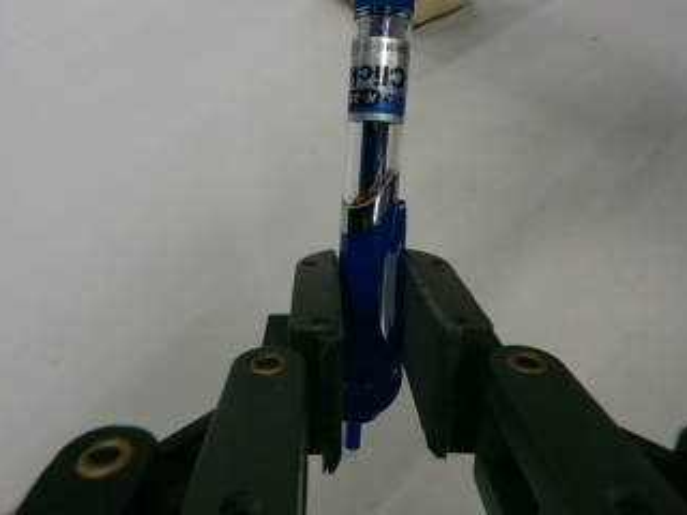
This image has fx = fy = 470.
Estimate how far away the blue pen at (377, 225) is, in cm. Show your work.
Real size ≈ 1.2 cm
Edge pixels: (343, 224), (405, 226)
Size in pixels = √((405 − 343)² + (226 − 224)²) = 62 px
Distance from the camera = focal length × real size ÷ size in pixels = 470 × 1.2 ÷ 62 = 9.1 cm
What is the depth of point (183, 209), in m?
0.198
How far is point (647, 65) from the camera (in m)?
0.279
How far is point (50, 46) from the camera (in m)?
0.259
